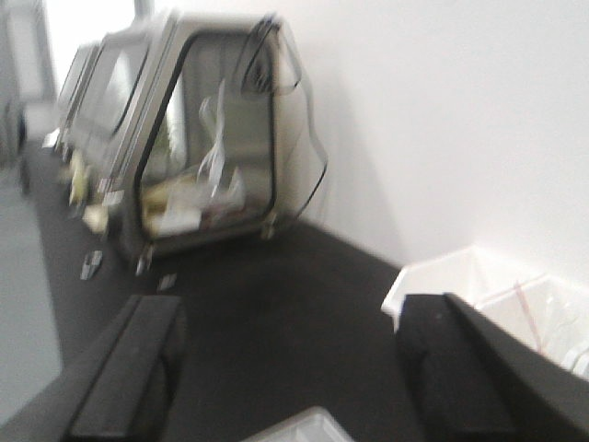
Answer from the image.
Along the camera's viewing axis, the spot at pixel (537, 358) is 8.4 cm out.
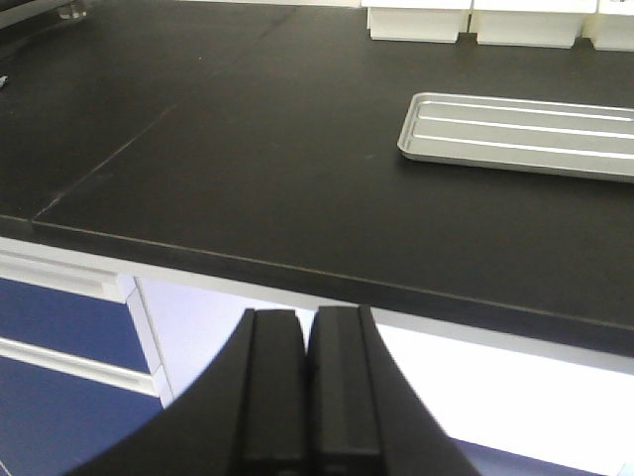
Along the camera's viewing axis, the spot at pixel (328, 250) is 34.7 cm out.
